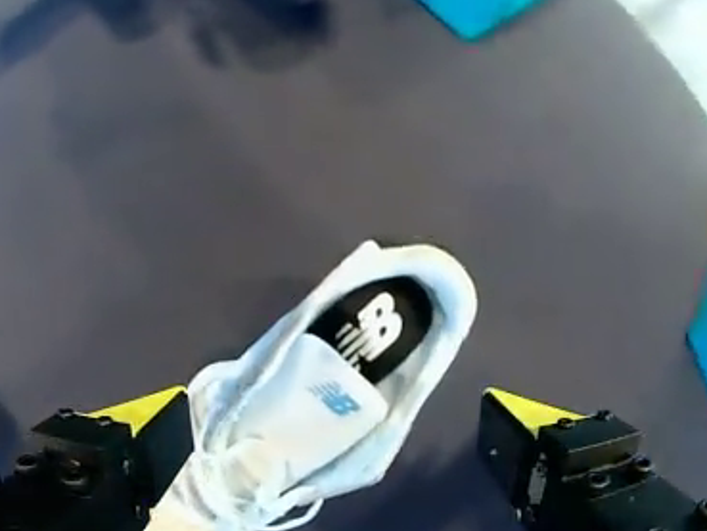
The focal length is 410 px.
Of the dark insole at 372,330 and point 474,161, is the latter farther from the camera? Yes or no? Yes.
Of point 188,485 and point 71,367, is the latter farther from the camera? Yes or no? Yes.
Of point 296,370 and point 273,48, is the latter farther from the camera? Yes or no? Yes.
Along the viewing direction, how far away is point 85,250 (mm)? ~282 mm.
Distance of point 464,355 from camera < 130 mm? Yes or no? No.
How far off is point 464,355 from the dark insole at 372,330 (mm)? ~97 mm.
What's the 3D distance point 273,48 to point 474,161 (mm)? ~209 mm.
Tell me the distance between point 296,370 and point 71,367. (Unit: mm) ~215 mm.
